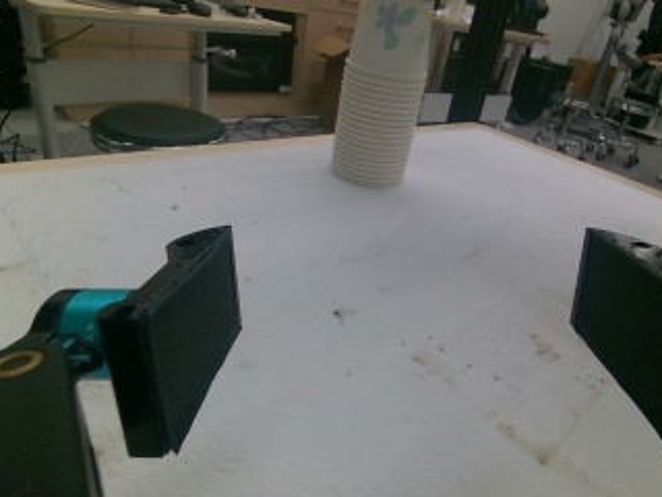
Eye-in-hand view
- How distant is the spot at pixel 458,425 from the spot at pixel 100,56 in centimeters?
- 213.8 cm.
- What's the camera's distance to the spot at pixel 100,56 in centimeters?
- 188.6 cm.
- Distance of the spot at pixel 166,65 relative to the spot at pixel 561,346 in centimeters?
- 191.1 cm.
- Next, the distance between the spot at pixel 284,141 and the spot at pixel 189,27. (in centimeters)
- 104.9 cm.
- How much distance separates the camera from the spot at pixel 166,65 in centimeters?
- 181.2 cm.
